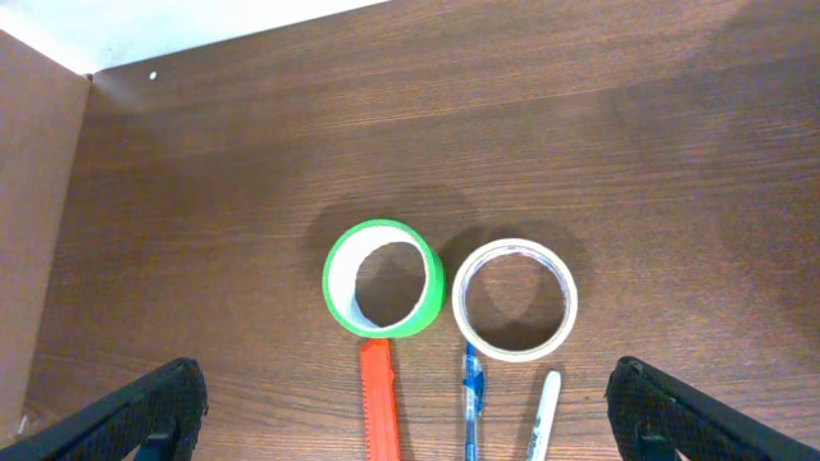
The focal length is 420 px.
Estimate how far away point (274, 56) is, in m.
0.474
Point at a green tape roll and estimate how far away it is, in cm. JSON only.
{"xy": [377, 232], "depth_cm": 34.0}
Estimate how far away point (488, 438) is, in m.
0.313
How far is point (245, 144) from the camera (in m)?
0.453
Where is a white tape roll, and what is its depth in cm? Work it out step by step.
Position in the image: (505, 247)
Edge pixels: (452, 300), (577, 300)
Apparent span = 577 - 452 = 125 px
Physical span: about 9.1 cm
Depth = focal length * physical span / apparent span = 420 * 9.1 / 125 = 30.6 cm
